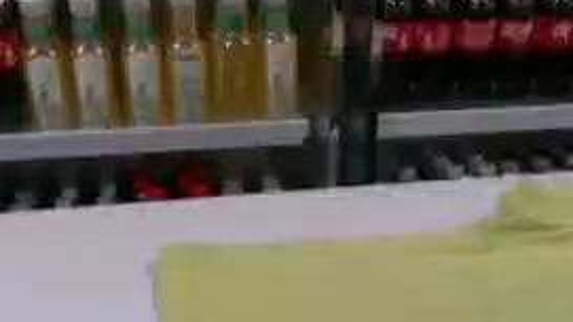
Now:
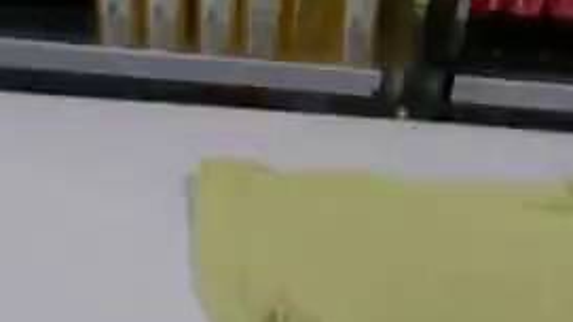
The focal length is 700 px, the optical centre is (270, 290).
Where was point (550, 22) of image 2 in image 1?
[458, 54]
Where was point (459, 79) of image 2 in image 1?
[382, 117]
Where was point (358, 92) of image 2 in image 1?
[290, 141]
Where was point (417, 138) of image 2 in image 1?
[350, 207]
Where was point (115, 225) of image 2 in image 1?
out of view
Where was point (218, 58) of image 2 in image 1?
[152, 128]
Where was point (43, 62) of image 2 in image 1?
out of view
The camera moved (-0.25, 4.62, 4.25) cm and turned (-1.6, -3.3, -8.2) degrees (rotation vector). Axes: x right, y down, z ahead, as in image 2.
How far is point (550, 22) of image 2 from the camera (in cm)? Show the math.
Same point in image 1: (458, 54)
Lens distortion: small
Corrected for the turn = (458, 54) rotated by (1.6, 3.3, 8.2) degrees = (538, 61)
Parallax in y = 61 - 22 = 39 px
Pixels from centre = 61 - 290 = -229 px
Depth = (focal length * move down - pixels from centre * move ahead) / parallax = (700 * 4.62 - (-229) * 4.25) / 39 = (3234 - (-973.25)) / 39 = 4207.25 / 39 = 107.9 cm
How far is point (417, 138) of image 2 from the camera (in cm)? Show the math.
Same point in image 1: (350, 207)
Lens distortion: small
Corrected for the turn = (350, 207) rotated by (1.6, 3.3, 8.2) degrees = (404, 202)
Parallax in y = 202 - 138 = 64 px
Pixels from centre = 202 - 290 = -88 px
Depth = (focal length * move down - pixels from centre * move ahead) / parallax = (700 * 4.62 - (-88) * 4.25) / 64 = (3234 - (-374)) / 64 = 3608 / 64 = 56.4 cm
